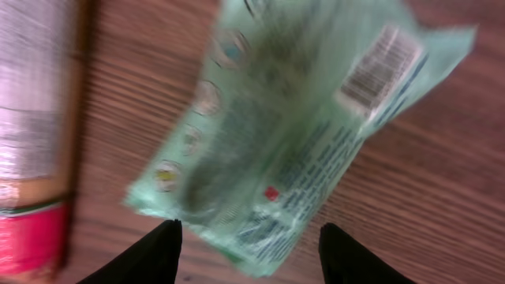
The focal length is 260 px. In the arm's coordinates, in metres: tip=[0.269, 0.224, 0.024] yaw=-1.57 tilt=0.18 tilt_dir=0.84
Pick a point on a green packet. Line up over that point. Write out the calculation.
Green packet: at (319, 65)
Where the gripper would land: (258, 193)
Error right in the picture ≈ 0.023 m
Error up in the picture ≈ 0.060 m
Picture right, in the arm's axes = (cos(yaw), sin(yaw)) = (cos(-1.57), sin(-1.57)) = (0.001, -1.000)
Picture up, in the arm's axes = (-sin(yaw), cos(yaw)) = (1.000, 0.001)
Move = error right × picture right + error up × picture up = 0.023 × (0.001, -1.000) + 0.060 × (1.000, 0.001) = (0.060, -0.023) m
New position = tip + move = (0.269, 0.224) + (0.060, -0.023) = (0.329, 0.201) m
Distance to move = √(0.060² + (-0.023)²) = 0.064 m
Lined up before the move (within 0.02 m)? 0.064 ≥ 0.02, so no
